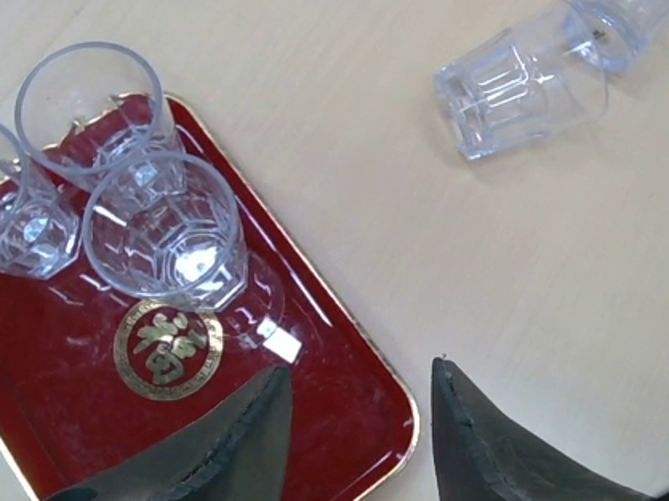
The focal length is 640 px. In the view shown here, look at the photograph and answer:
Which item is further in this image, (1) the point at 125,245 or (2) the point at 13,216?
(2) the point at 13,216

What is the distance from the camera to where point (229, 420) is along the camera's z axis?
4.14 inches

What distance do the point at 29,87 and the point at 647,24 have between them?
30.0cm

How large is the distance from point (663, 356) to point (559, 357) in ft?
0.176

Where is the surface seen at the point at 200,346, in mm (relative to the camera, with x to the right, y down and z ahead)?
(-67, 49, 321)

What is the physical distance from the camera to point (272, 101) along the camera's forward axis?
36.4 cm

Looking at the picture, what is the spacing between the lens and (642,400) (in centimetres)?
30.0

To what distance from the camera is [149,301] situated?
0.330 metres

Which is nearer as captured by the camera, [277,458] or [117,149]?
[277,458]

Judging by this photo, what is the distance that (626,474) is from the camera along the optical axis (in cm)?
29.0

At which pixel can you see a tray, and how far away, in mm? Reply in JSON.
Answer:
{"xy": [276, 428], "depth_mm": 123}

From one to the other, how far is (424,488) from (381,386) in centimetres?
5.3

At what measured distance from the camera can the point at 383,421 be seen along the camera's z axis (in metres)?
0.301

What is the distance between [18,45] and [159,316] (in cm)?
18.7

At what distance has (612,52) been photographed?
337 millimetres

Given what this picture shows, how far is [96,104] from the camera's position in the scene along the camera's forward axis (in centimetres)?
33.8

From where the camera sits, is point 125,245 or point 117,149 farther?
point 117,149

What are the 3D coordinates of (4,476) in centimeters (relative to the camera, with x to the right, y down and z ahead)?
(-16.1, 11.0, 31.1)
